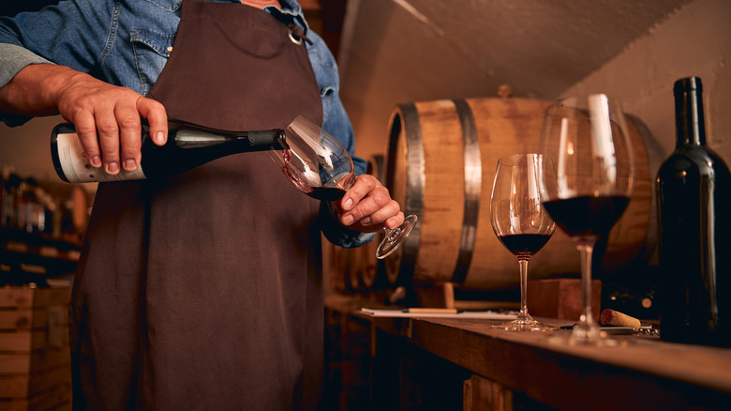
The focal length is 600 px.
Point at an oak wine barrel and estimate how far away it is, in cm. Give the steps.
Position in the image: (464, 188)
Edges: (387, 167), (653, 242)
Size in pixels = sqrt((653 - 387)^2 + (242 - 167)^2) = 276 px
True size: about 92.5 cm
Distance from the camera = focal length * true size / size in pixels = 600 * 92.5 / 276 = 201.1 cm
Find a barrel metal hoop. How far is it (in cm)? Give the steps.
Position in the image: (469, 190)
Edges: (463, 281), (469, 105)
Size in pixels = sqrt((469 - 463)^2 + (281 - 105)^2) = 176 px
True size: about 58.4 cm
Distance from the camera = focal length * true size / size in pixels = 600 * 58.4 / 176 = 199.1 cm
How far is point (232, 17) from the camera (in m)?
1.64
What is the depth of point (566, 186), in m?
0.91
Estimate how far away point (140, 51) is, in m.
1.51
